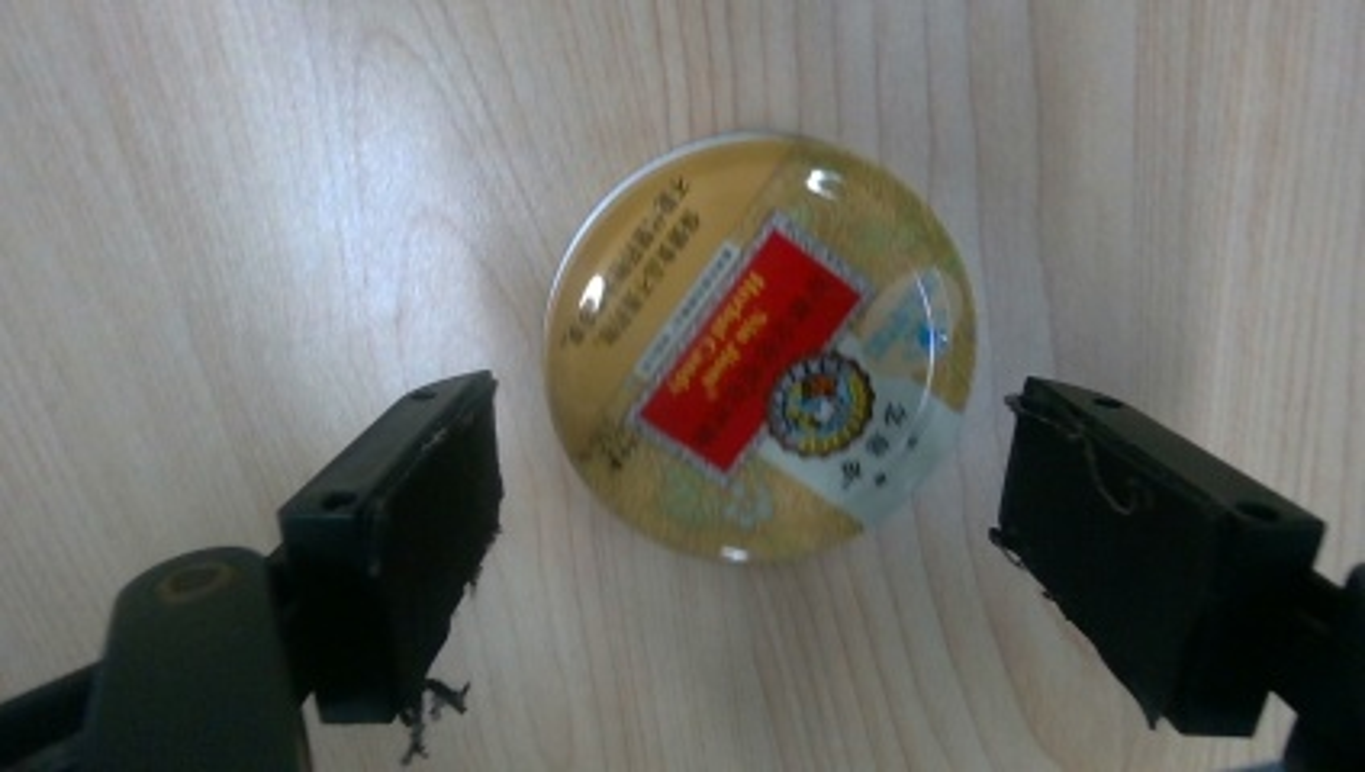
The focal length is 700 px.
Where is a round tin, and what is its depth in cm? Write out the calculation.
Location: (761, 345)
Endpoints: (545, 349), (973, 349)
Size in pixels = 973 - 545 = 428 px
Real size ~ 6.9 cm
Distance = focal length * real size / size in pixels = 700 * 6.9 / 428 = 11.3 cm
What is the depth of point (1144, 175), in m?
0.133
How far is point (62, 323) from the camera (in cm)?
12.2
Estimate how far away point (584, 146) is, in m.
0.122
